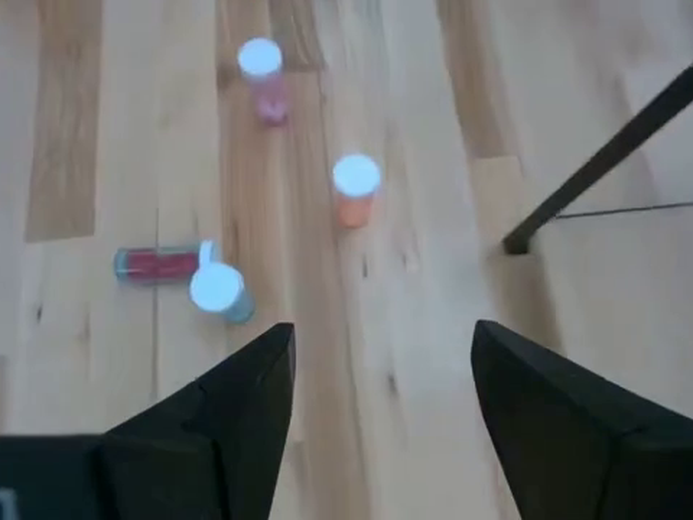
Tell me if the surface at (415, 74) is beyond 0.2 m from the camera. Yes
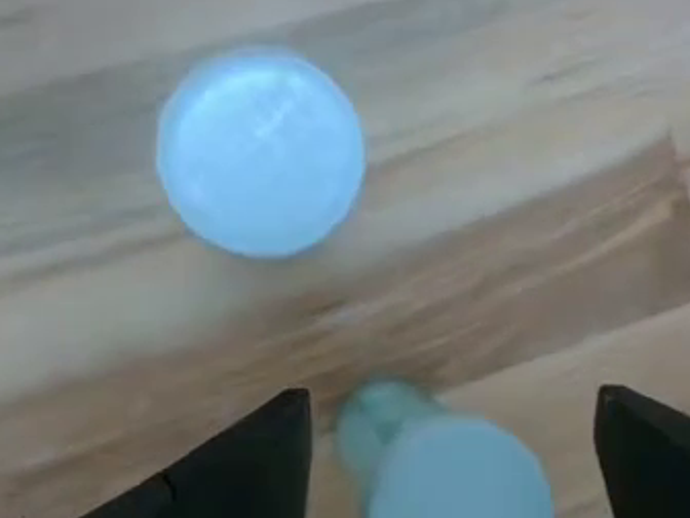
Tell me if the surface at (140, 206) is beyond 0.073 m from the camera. Yes
